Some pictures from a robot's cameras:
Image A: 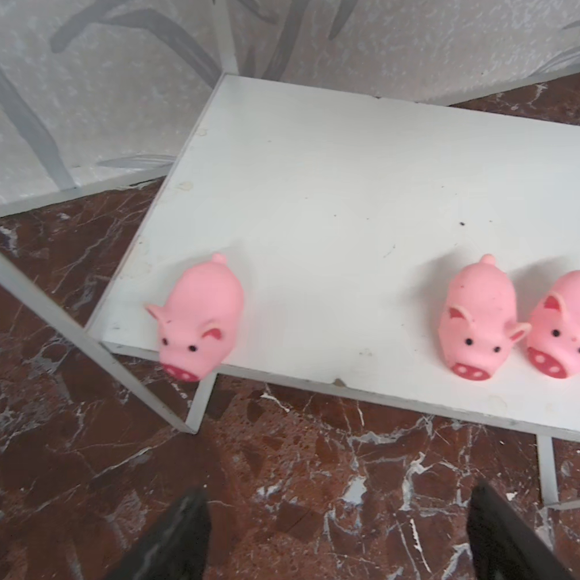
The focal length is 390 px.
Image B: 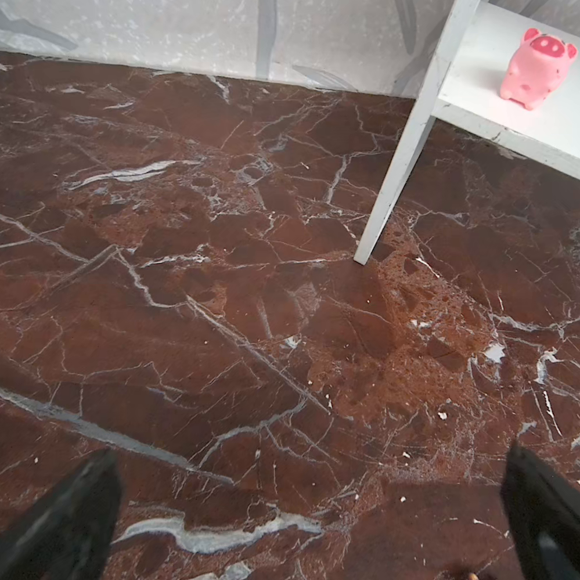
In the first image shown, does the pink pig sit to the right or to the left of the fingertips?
left
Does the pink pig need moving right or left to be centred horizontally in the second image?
left
